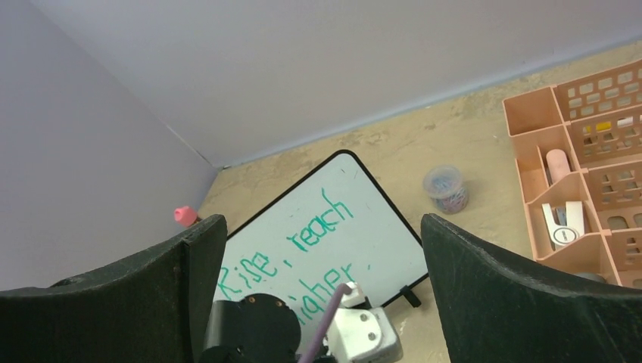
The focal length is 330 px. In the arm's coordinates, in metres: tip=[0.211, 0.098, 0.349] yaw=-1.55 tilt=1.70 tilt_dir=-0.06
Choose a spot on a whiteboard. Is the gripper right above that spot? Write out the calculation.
Whiteboard: at (331, 236)
Spot straight below the gripper: below the image
Error right in the image ≈ -0.117 m
Error up in the image ≈ 0.181 m
Image right, in the arm's axes = (cos(yaw), sin(yaw)) = (cos(-1.55), sin(-1.55)) = (0.021, -1.000)
Image up, in the arm's axes = (-sin(yaw), cos(yaw)) = (1.000, 0.021)
Move = error right × image right + error up × image up = -0.117 × (0.021, -1.000) + 0.181 × (1.000, 0.021) = (0.179, 0.121) m
New position = tip + move = (0.211, 0.098) + (0.179, 0.121) = (0.390, 0.219) m
Distance to move = √(0.179² + 0.121²) = 0.216 m
Lined up (within 0.02 m)? 0.216 ≥ 0.02, so no
